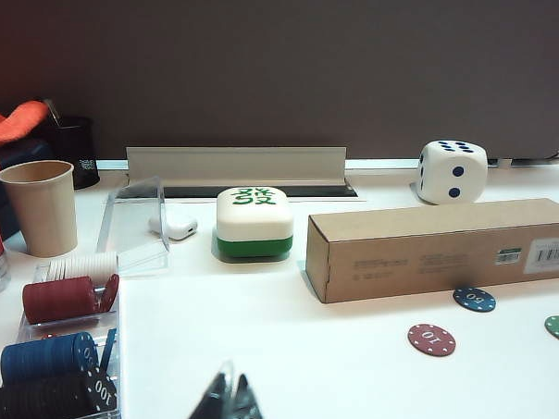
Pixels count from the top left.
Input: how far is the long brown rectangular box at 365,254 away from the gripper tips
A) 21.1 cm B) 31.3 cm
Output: B
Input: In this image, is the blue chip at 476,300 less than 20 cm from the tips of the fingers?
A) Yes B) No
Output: B
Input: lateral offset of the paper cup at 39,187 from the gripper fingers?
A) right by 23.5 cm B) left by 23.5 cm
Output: B
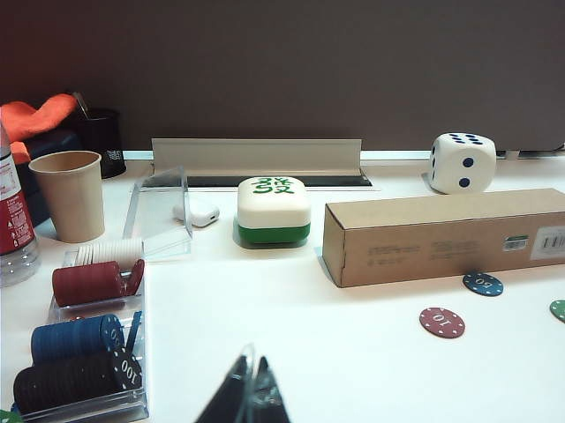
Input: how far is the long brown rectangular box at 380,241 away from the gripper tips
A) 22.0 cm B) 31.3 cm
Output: B
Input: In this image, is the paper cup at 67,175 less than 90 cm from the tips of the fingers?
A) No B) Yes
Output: B
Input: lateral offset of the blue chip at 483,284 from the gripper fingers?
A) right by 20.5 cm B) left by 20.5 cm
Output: A
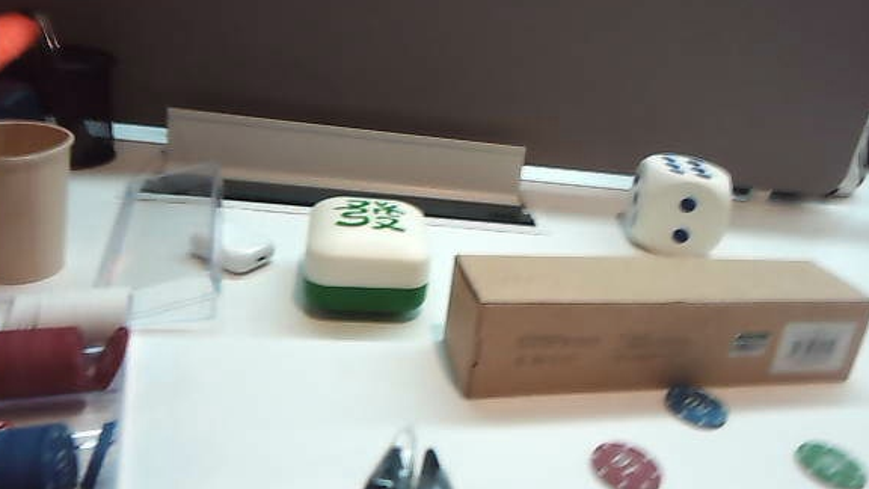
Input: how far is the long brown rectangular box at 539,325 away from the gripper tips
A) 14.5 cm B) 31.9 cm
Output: B
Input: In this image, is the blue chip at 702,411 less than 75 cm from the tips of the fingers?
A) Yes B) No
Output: A
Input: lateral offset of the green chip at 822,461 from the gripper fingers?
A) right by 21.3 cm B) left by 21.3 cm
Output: A
